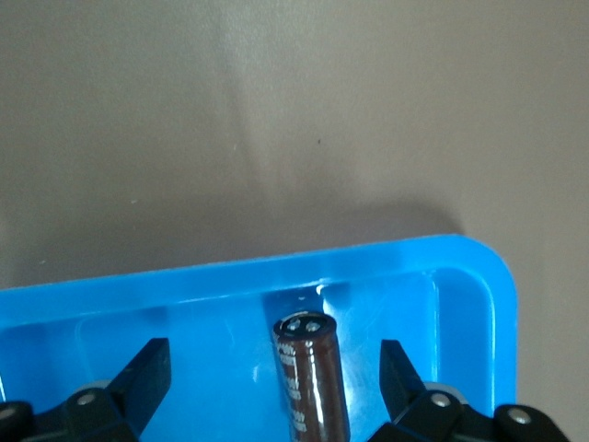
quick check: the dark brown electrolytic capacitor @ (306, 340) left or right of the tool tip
right
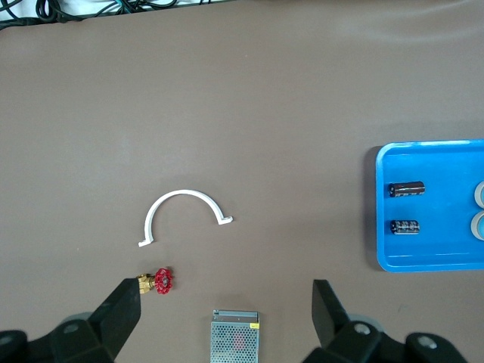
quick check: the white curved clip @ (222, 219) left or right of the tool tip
left
